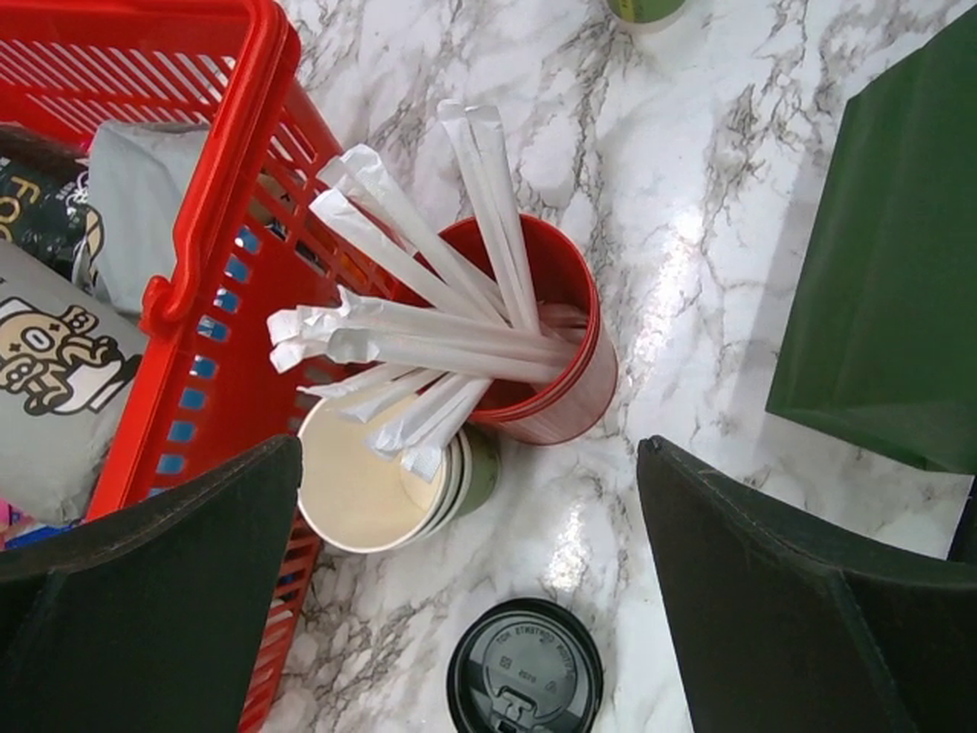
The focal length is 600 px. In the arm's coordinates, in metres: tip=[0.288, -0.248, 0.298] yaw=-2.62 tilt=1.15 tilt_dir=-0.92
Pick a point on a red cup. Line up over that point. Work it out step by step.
Red cup: pixel (557, 413)
Going straight down, the gripper lands at: (597, 501)
Offset right in the picture ≈ -0.007 m
Offset up in the picture ≈ 0.042 m
Picture right, in the arm's axes = (cos(yaw), sin(yaw)) = (cos(-2.62), sin(-2.62)) = (-0.867, -0.498)
Picture up, in the arm's axes = (-sin(yaw), cos(yaw)) = (0.498, -0.867)
Move = offset right * picture right + offset up * picture up = -0.007 * (-0.867, -0.498) + 0.042 * (0.498, -0.867) = (0.027, -0.033) m
Target = tip + move = (0.288, -0.248) + (0.027, -0.033) = (0.315, -0.281) m
Distance to move = sqrt(0.027^2 + (-0.033)^2) = 0.043 m
Lined up to begin with (within 0.02 m)? 0.043 >= 0.02, so no
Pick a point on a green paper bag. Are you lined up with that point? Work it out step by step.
Green paper bag: pixel (877, 365)
Going straight down, the gripper lands at: (597, 501)
Offset right in the picture ≈ 0.142 m
Offset up in the picture ≈ 0.051 m
Picture right, in the arm's axes = (cos(yaw), sin(yaw)) = (cos(-2.62), sin(-2.62)) = (-0.867, -0.498)
Picture up, in the arm's axes = (-sin(yaw), cos(yaw)) = (0.498, -0.867)
Move = offset right * picture right + offset up * picture up = 0.142 * (-0.867, -0.498) + 0.051 * (0.498, -0.867) = (-0.098, -0.115) m
Target = tip + move = (0.288, -0.248) + (-0.098, -0.115) = (0.190, -0.363) m
Distance to move = sqrt((-0.098)^2 + (-0.115)^2) = 0.151 m
Lined up (within 0.02 m)? 0.151 >= 0.02, so no
